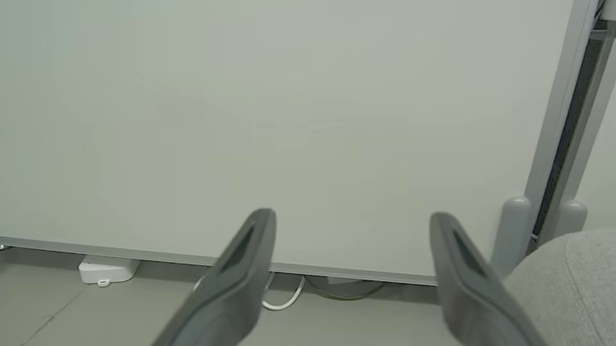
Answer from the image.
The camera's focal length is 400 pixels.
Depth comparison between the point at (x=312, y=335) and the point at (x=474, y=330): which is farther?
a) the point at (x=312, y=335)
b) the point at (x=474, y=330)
a)

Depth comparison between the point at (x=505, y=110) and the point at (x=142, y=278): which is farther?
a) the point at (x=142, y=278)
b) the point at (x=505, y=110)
a)

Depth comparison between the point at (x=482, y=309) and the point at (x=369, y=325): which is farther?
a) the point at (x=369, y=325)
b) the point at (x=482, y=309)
a)

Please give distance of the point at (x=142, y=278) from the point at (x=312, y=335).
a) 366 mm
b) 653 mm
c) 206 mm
a)

